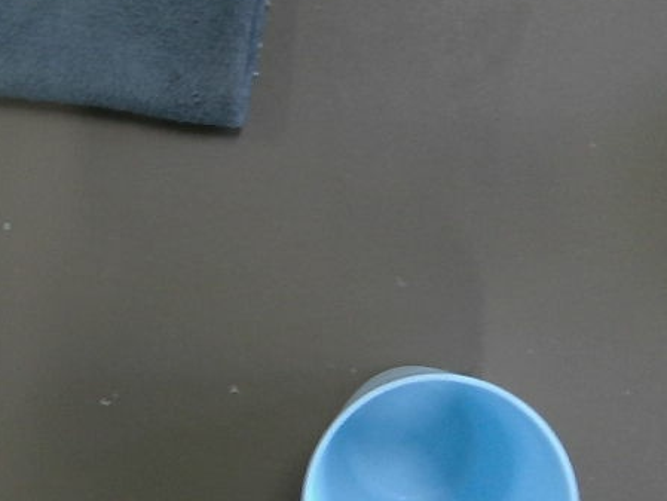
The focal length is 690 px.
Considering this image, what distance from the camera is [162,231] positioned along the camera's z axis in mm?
280

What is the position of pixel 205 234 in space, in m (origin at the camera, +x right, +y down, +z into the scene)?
(-0.052, -0.007, 0.279)

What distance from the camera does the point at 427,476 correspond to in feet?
0.903

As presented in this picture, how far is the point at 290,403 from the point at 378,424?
0.119ft

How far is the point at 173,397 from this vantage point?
278mm

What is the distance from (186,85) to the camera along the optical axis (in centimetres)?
26.8

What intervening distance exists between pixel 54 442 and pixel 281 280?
0.116m

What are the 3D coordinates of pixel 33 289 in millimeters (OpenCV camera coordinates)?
(-125, 16, 280)

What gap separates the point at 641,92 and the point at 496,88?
0.056 meters

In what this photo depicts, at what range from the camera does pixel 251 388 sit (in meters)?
0.278

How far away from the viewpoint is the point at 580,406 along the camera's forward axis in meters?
0.275

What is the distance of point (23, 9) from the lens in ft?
0.894

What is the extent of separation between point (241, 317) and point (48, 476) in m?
0.105

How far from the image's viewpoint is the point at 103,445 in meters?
0.279

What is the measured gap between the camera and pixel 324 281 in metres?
0.278

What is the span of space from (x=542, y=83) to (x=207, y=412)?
18.9 cm

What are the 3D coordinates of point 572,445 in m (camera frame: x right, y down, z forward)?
(0.094, 0.077, 0.275)

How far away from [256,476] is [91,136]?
0.511 feet
